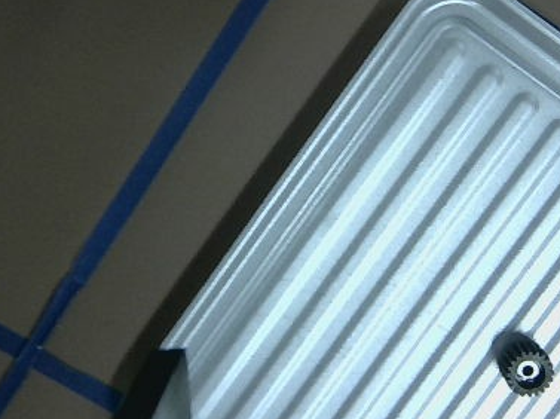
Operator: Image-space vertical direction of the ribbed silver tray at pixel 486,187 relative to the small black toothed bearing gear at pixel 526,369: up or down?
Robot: up
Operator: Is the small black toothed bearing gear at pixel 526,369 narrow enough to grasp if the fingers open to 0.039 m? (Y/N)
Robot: Y
